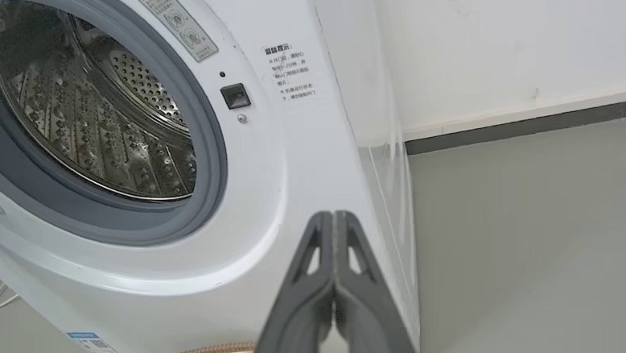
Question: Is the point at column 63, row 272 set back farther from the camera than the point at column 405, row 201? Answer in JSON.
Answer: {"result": false}

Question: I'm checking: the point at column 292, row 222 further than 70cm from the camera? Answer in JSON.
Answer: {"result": false}

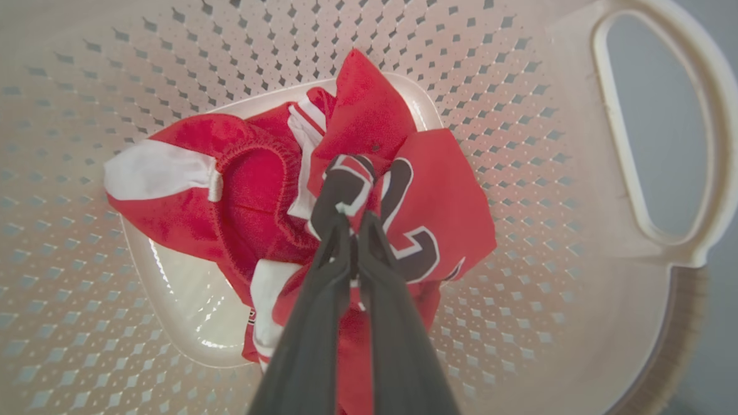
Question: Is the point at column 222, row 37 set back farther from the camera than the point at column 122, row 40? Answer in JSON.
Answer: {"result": true}

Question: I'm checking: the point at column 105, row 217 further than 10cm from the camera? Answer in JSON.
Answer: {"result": true}

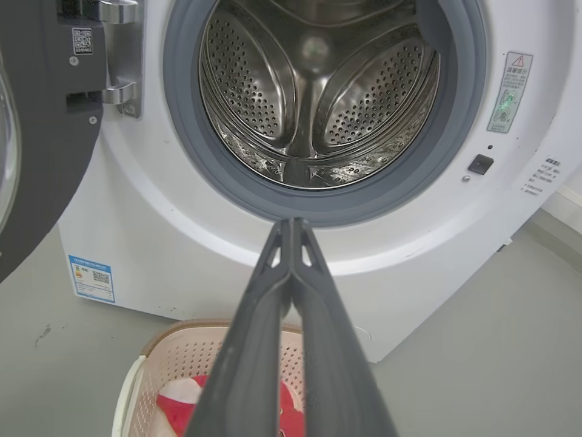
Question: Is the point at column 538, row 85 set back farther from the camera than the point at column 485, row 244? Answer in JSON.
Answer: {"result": false}

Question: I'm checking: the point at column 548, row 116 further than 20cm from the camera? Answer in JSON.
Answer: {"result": true}

